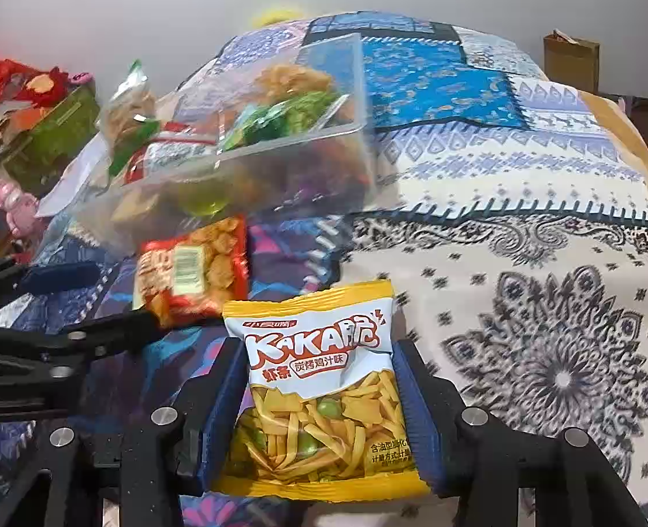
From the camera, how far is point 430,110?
288 mm

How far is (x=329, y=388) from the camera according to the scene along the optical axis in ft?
0.347

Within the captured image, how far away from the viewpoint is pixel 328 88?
23.6cm

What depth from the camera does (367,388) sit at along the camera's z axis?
0.344ft

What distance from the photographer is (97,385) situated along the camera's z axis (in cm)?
19.2

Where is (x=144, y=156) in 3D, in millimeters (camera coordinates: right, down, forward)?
(-152, -90, 266)

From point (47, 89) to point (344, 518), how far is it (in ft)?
6.095

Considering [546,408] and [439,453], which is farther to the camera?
[546,408]

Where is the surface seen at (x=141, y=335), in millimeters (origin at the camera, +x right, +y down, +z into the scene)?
(-91, 36, 160)

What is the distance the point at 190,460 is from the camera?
0.064 metres

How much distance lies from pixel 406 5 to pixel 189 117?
42.70 inches

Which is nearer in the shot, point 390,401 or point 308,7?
point 390,401

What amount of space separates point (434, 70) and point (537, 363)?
323mm

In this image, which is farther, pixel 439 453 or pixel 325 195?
pixel 325 195

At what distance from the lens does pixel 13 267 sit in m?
0.161

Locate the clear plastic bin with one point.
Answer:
(236, 156)

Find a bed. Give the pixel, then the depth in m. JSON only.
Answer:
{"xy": [529, 203], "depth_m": 0.196}

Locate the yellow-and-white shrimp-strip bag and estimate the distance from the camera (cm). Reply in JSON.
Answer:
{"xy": [327, 388], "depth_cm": 10.6}

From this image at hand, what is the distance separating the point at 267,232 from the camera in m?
0.241

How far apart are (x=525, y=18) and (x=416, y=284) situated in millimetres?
1462
